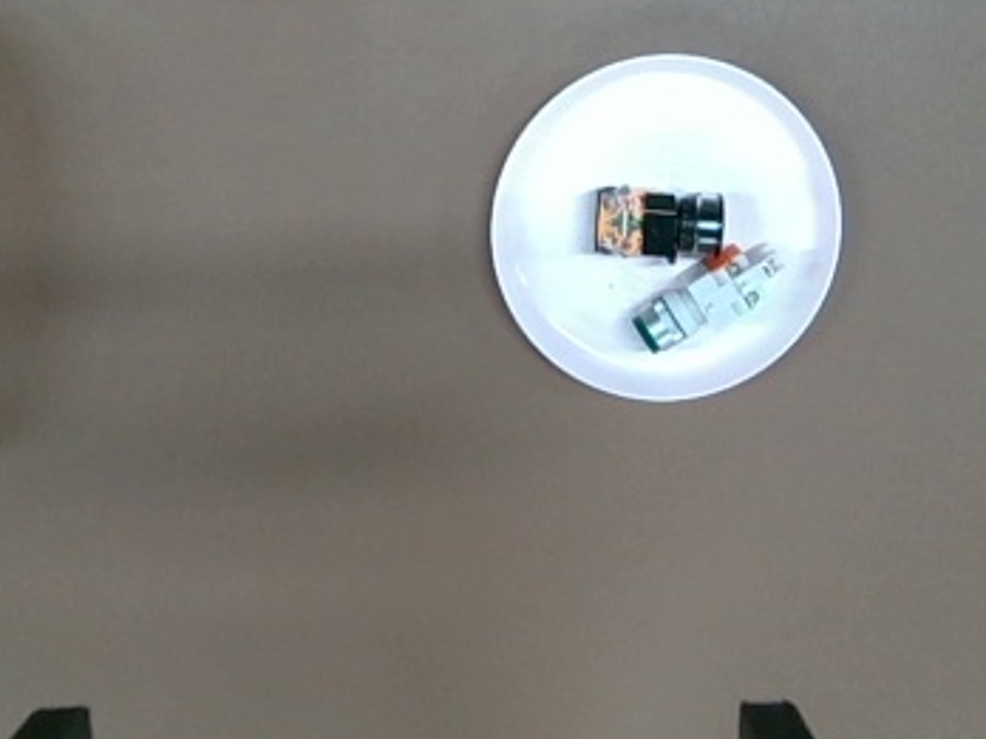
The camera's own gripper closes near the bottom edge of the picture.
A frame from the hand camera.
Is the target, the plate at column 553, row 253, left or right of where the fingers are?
That's right.
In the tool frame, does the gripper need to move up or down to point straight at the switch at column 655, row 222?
Shift up.
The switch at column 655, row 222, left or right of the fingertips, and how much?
About 103 mm right, I think.
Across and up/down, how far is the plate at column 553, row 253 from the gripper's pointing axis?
Go 51 mm right and 49 mm up.
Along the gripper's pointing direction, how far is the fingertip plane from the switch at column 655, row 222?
419 mm along the approach axis.
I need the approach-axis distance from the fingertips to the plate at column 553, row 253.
Approx. 440 mm.
